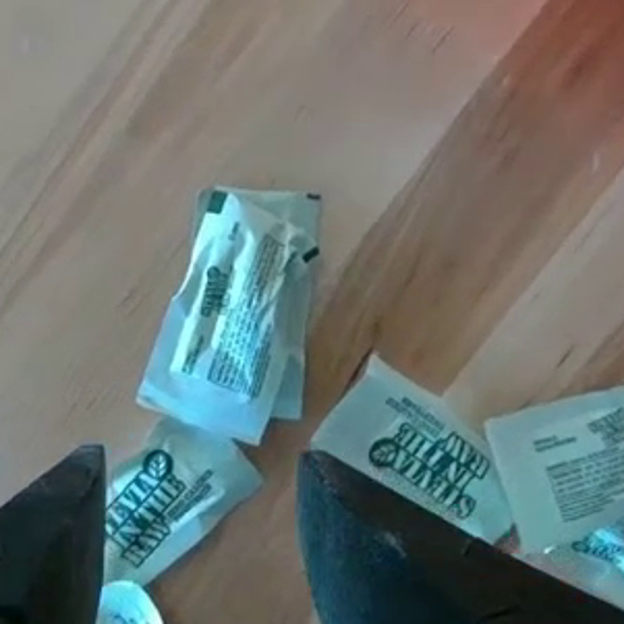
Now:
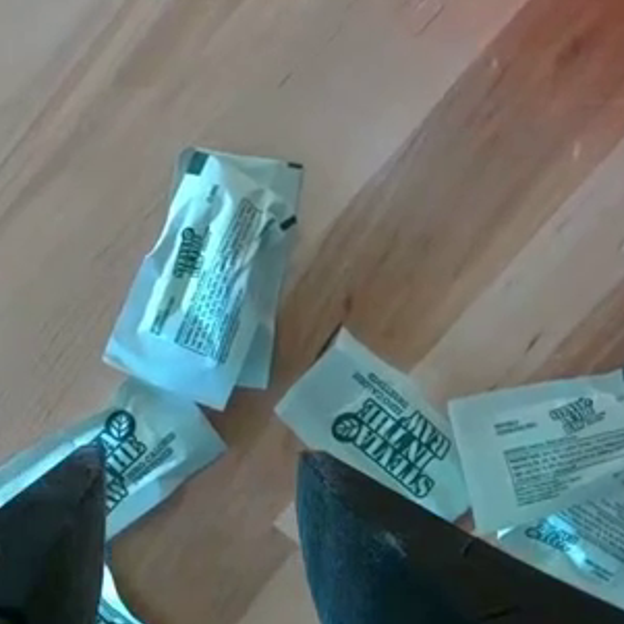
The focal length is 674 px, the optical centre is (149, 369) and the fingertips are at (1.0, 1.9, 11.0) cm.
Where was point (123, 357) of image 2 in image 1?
[156, 398]
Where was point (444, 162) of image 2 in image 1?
[463, 182]
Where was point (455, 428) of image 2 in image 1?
[493, 447]
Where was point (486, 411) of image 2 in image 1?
[523, 428]
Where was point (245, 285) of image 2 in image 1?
[273, 319]
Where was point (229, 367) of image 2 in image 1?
[262, 401]
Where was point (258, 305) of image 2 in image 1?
[286, 338]
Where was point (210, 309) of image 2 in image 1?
[240, 345]
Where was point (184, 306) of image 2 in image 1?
[214, 344]
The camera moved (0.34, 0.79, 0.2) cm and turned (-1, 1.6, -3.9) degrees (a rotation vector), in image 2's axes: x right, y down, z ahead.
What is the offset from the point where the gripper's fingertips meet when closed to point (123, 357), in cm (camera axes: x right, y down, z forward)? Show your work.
In image 1: (156, 398)
Lens distortion: small
Corrected for the turn = (156, 398) rotated by (1, -1.6, 3.9) degrees = (136, 386)
Shift in y = 386 − 357 = 29 px
Pixels from centre = 386 − 369 = 17 px
Depth = (focal length × move down − pixels from centre × move ahead) ÷ shift = (674 × 0.79 − 17 × 0.2) ÷ 29 = (532.46 − 3.4) ÷ 29 = 529.06 ÷ 29 = 18.2 cm
Right of the camera = (x − centre x) × depth ÷ focal length = (123 − 149) × 18.2 ÷ 674 = -0.7 cm
Down from the camera = (y − centre y) × depth ÷ focal length = (357 − 369) × 18.2 ÷ 674 = -0.3 cm
Offset = (right, down, depth) − fingertips = (-0.7, -0.3, 18.2) − (1.0, 1.9, 11.0) = (-1.7, -2.2, 7.2) cm
If I closed now, would that point be between the fingertips? no
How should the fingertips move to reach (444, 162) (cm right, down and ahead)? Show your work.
In image 1: (463, 182)
Lens distortion: small
Corrected for the turn = (463, 182) rotated by (1, -1.6, 3.9) degrees = (454, 193)
Shift in y = 193 − 162 = 31 px
Pixels from centre = 193 − 369 = -176 px
Depth = (focal length × move down − pixels from centre × move ahead) ÷ shift = (674 × 0.79 − (-176) × 0.2) ÷ 31 = (532.46 − (-35.2)) ÷ 31 = 567.66 ÷ 31 = 18.3 cm
Right of the camera = (x − centre x) × depth ÷ focal length = (444 − 149) × 18.3 ÷ 674 = 8.0 cm
Down from the camera = (y − centre y) × depth ÷ focal length = (162 − 369) × 18.3 ÷ 674 = -5.6 cm
Offset = (right, down, depth) − fingertips = (8.0, -5.6, 18.3) − (1.0, 1.9, 11.0) = (7.0, -7.5, 7.3) cm
If I closed now, would that point be between the fingertips? no
